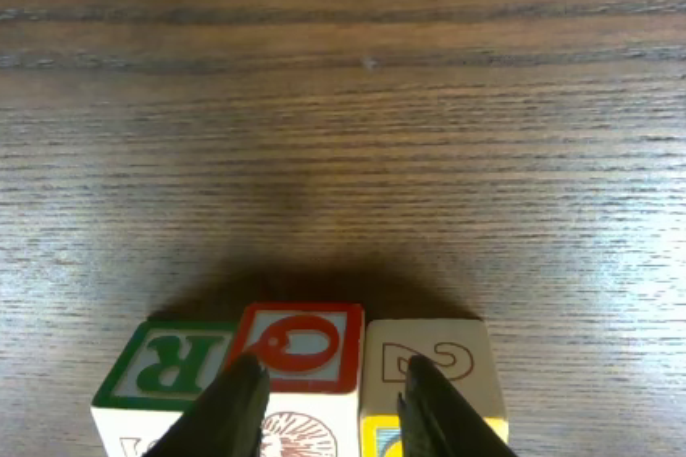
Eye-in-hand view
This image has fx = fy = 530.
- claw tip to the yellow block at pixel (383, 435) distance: 0.023 meters
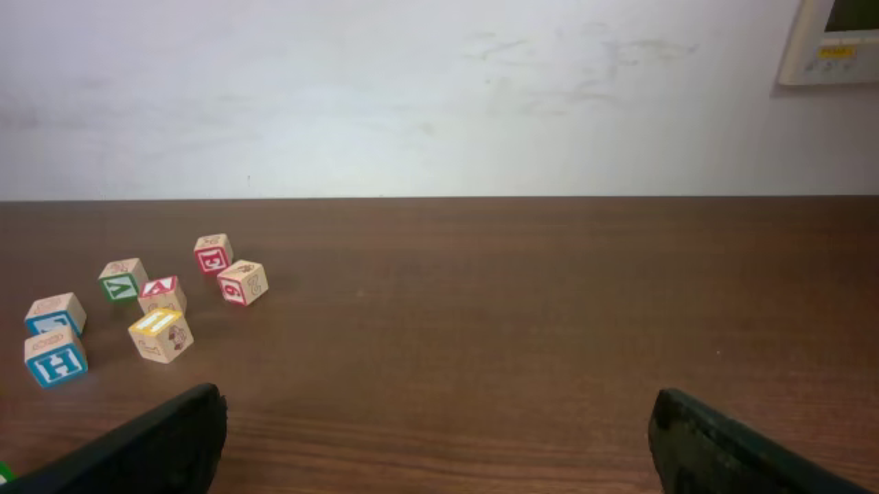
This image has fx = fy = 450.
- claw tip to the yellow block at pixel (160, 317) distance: 0.353 meters
